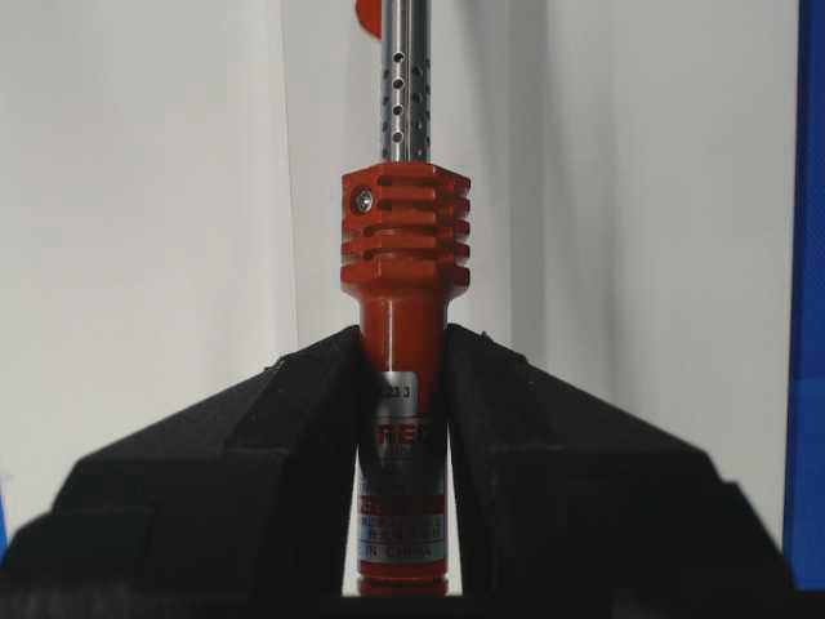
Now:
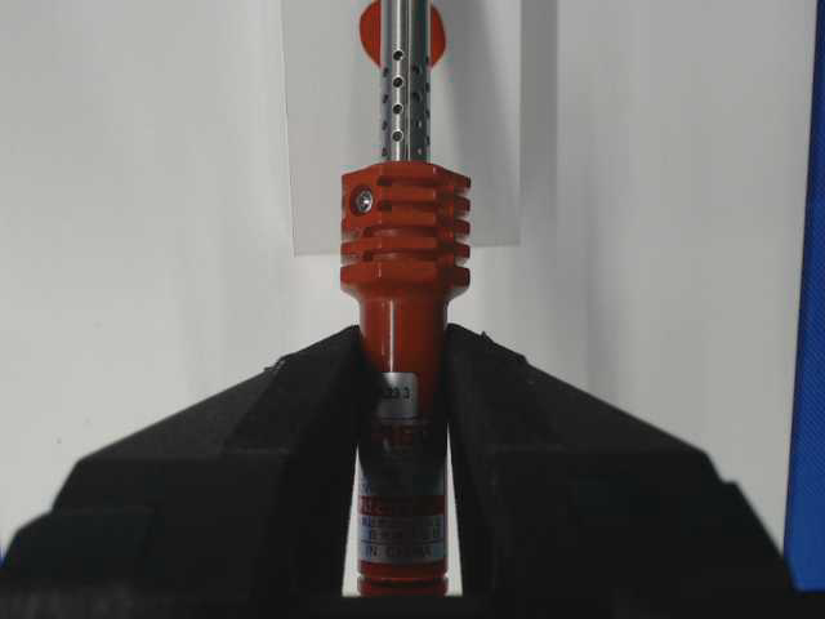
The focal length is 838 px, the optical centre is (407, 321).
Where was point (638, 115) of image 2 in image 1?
[626, 307]
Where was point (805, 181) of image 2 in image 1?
[787, 363]
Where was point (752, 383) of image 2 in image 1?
hidden
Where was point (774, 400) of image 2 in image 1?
hidden
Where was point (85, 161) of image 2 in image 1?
[114, 361]
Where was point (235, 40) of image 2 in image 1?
[251, 251]
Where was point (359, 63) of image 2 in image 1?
hidden
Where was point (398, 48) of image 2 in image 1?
moved
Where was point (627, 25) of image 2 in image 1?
[613, 227]
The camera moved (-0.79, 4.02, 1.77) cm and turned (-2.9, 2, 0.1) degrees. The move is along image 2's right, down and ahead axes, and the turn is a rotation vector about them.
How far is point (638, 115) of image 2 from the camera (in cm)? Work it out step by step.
In image 1: (626, 307)
Lens distortion: small
With the camera's turn undone = (626, 307) rotated by (2.9, -2, -0.1) degrees = (595, 264)
Parallax in y = 264 - 115 = 149 px
Pixels from centre = 264 - 321 = -57 px
Depth = (focal length * move down - pixels from centre * move ahead) / parallax = (838 * 4.02 - (-57) * 1.77) / 149 = (3368.76 - (-100.89)) / 149 = 3469.65 / 149 = 23.3 cm
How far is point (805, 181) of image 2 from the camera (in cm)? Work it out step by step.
In image 1: (787, 363)
Lens distortion: small
With the camera's turn undone = (787, 363) rotated by (2.9, -2, -0.1) degrees = (752, 320)
Parallax in y = 320 - 181 = 139 px
Pixels from centre = 320 - 321 = -1 px
Depth = (focal length * move down - pixels from centre * move ahead) / parallax = (838 * 4.02 - (-1) * 1.77) / 139 = (3368.76 - (-1.77)) / 139 = 3370.53 / 139 = 24.2 cm
